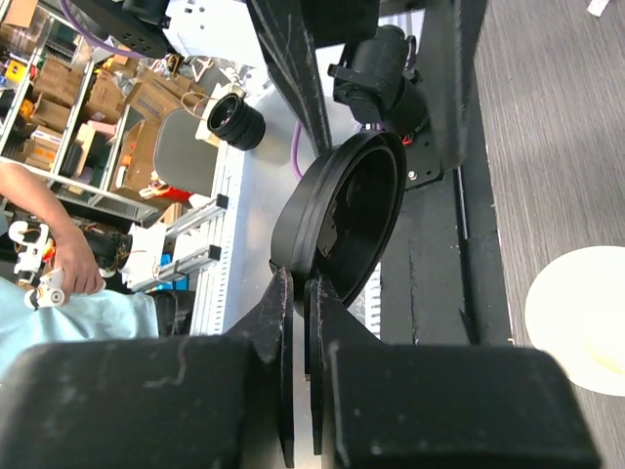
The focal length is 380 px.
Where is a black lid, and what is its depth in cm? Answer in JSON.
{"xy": [335, 225], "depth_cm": 19.1}
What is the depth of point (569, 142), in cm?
35.6
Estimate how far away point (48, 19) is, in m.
3.333
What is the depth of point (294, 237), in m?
0.142
